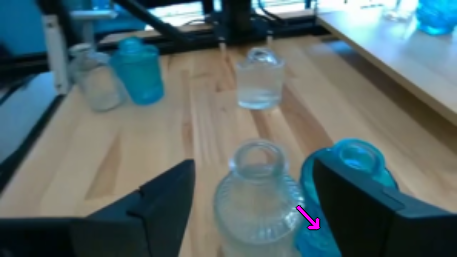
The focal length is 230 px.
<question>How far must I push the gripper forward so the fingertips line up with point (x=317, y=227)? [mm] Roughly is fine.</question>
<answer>Around 27 mm.</answer>
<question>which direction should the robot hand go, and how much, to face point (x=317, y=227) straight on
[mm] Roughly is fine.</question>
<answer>47 mm right / 62 mm down.</answer>
